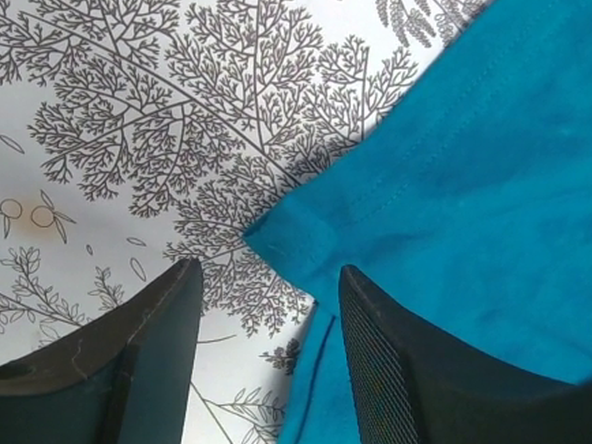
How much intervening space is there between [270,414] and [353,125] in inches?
4.42

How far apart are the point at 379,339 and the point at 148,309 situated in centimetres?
4.4

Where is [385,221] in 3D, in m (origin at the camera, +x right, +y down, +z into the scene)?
(0.029, 0.000, 0.174)

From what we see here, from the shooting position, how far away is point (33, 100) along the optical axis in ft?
0.47

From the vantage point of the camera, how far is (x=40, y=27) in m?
0.14

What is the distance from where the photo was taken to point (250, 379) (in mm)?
195

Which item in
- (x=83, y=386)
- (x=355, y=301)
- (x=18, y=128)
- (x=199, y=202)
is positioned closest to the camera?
(x=83, y=386)

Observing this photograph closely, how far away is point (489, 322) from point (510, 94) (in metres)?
0.08

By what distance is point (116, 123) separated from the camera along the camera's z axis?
15.1 centimetres

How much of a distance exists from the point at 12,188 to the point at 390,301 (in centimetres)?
11.2

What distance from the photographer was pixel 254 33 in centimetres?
15.0

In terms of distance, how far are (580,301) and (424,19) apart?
0.12 meters

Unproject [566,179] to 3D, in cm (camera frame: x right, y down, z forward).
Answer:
(9.0, -1.4, 18.1)

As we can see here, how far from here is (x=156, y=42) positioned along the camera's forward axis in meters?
0.14

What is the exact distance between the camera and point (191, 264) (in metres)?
0.14

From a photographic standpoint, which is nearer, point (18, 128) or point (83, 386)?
point (83, 386)

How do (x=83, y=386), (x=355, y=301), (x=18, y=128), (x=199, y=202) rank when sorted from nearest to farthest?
1. (x=83, y=386)
2. (x=355, y=301)
3. (x=18, y=128)
4. (x=199, y=202)

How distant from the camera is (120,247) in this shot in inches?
6.49

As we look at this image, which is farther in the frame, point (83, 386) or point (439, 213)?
point (439, 213)

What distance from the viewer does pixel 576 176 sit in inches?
7.14

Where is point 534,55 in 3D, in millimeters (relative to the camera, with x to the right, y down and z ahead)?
(73, -52, 166)

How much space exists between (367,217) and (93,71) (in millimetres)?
93
